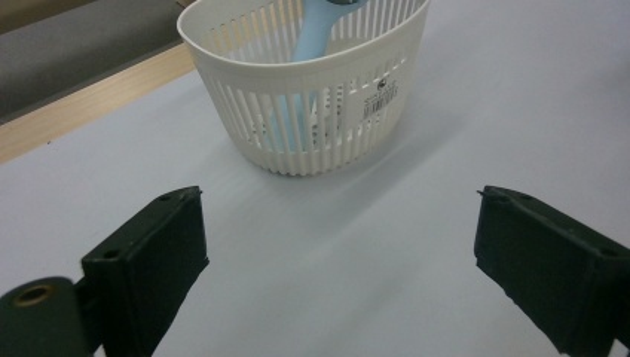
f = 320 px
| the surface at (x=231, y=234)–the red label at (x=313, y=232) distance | not in this picture |
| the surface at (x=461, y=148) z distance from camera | 253 mm |
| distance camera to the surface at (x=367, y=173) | 245 mm |
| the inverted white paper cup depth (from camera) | can't see any inverted white paper cup |
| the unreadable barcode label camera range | 207 mm |
